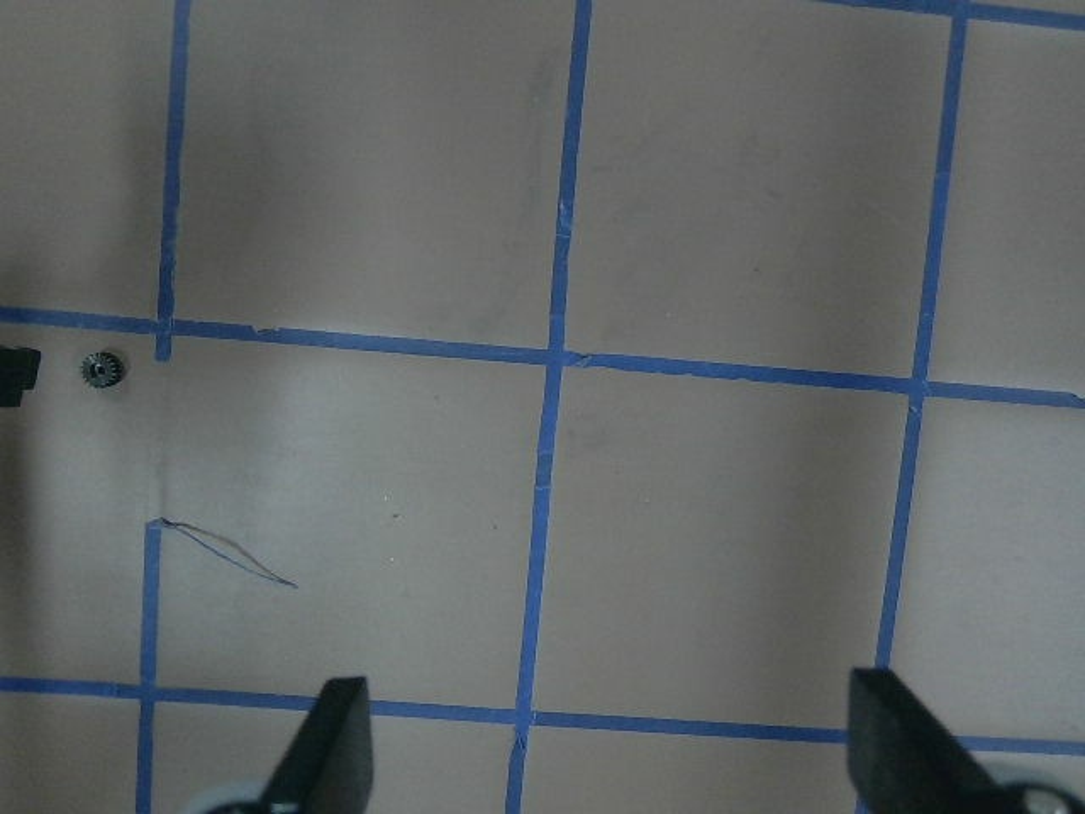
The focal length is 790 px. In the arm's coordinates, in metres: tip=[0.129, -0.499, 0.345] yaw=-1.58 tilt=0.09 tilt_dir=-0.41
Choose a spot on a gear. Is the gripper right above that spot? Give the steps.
Gear: at (104, 368)
Going straight down, the gripper lands at: (547, 483)
Gap right in the picture ≈ -0.277 m
Gap up in the picture ≈ 0.079 m
Picture right, in the arm's axes = (cos(yaw), sin(yaw)) = (cos(-1.58), sin(-1.58)) = (-0.009, -1.000)
Picture up, in the arm's axes = (-sin(yaw), cos(yaw)) = (1.000, -0.009)
Move = gap right · picture right + gap up · picture up = -0.277 · (-0.009, -1.000) + 0.079 · (1.000, -0.009) = (0.081, 0.276) m
New position = tip + move = (0.129, -0.499) + (0.081, 0.276) = (0.210, -0.223) m
Length of the move = √(0.081² + 0.276²) = 0.288 m
Lined up (within 0.02 m)? 0.288 ≥ 0.02, so no
